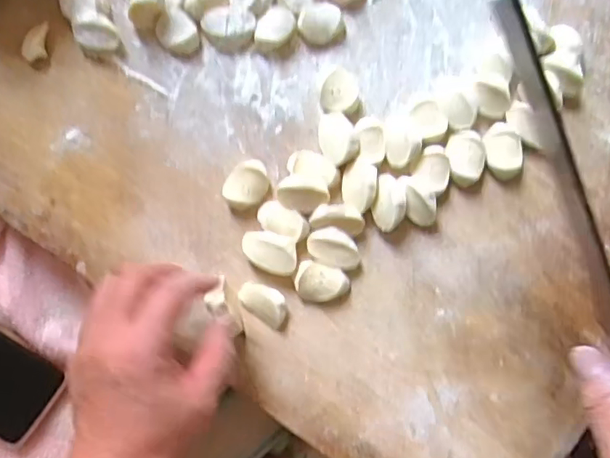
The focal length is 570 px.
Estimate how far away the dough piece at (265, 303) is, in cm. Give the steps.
Opposite edges: (241, 286), (286, 319)
Actual span ≈ 3.9 cm
Span in pixels = √((286 − 241)² + (319 − 286)²) = 56 px
Depth = focal length × actual span / span in pixels = 570 × 3.9 / 56 = 39.7 cm
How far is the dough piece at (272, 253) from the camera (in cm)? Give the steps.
Opposite edges: (242, 251), (296, 251)
Actual span ≈ 3.7 cm
Span in pixels = 296 − 242 = 54 px
Depth = focal length × actual span / span in pixels = 570 × 3.7 / 54 = 39.1 cm
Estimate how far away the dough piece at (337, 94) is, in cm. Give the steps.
Opposite edges: (340, 67), (340, 112)
Actual span ≈ 3.1 cm
Span in pixels = 112 − 67 = 45 px
Depth = focal length × actual span / span in pixels = 570 × 3.1 / 45 = 39.3 cm
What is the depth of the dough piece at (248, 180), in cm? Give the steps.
Opposite edges: (248, 159), (247, 207)
Actual span ≈ 3.3 cm
Span in pixels = √((248 − 247)² + (207 − 159)²) = 48 px
Depth = focal length × actual span / span in pixels = 570 × 3.3 / 48 = 39.2 cm
